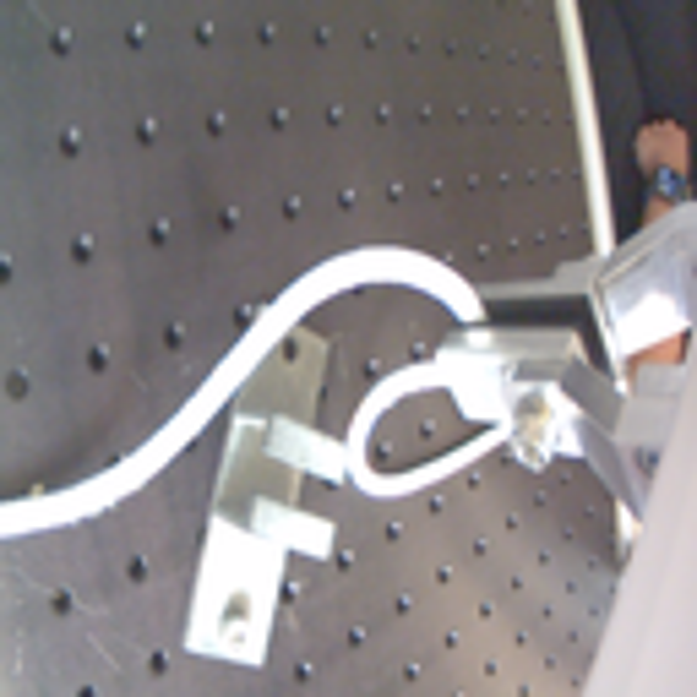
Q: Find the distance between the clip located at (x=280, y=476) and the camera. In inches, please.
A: 7.4
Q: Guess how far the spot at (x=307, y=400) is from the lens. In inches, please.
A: 7.8
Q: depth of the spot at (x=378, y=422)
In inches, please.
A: 8.6
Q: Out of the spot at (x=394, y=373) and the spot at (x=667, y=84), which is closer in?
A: spot at (x=394, y=373)
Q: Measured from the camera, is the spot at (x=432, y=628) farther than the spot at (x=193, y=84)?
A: yes
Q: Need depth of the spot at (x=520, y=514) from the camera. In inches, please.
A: 10.7
